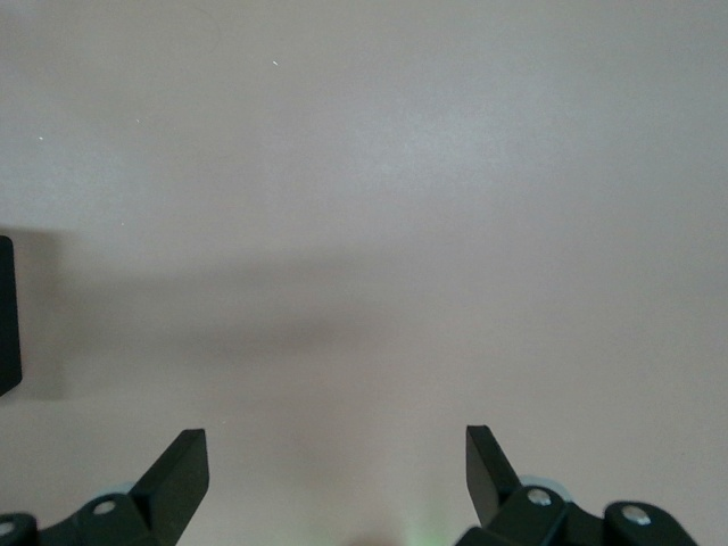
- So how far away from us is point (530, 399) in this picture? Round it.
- Depth: 65 centimeters.
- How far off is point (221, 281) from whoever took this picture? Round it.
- Maybe 63 centimeters.
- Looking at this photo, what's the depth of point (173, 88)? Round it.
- 58 centimeters.
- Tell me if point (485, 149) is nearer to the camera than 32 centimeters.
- Nope.
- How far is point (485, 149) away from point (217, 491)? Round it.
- Around 65 centimeters, point to point.
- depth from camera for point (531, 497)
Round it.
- Approximately 10 centimeters.
